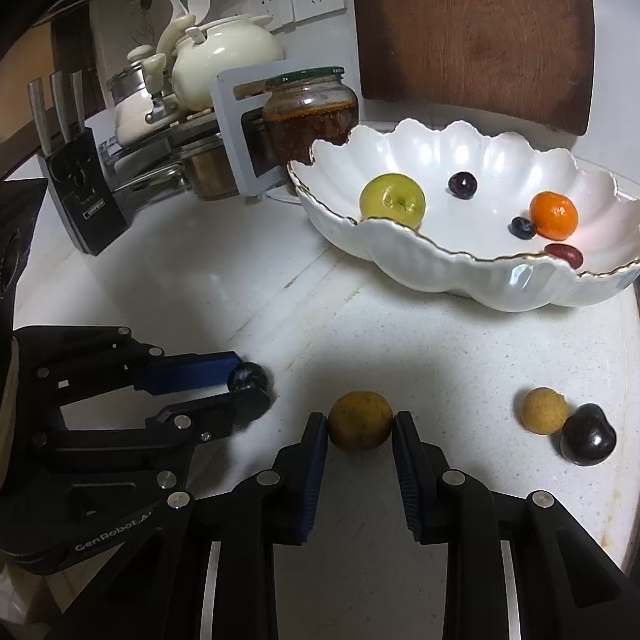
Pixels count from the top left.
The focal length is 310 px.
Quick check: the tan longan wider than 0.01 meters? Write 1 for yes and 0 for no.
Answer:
1
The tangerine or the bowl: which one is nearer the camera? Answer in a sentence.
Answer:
Of the tangerine and the bowl, nearest the camera position is the bowl.
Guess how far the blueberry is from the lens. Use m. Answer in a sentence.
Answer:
Looking through the camera, the blueberry is about 0.204 meters away.
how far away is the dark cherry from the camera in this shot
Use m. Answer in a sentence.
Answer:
The dark cherry is at a depth of 0.099 meters.
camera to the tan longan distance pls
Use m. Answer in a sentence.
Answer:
In this image, the depth of the tan longan is roughly 0.114 meters.
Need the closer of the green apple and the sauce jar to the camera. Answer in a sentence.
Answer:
Out of the green apple and the sauce jar, closest to the camera is the green apple.
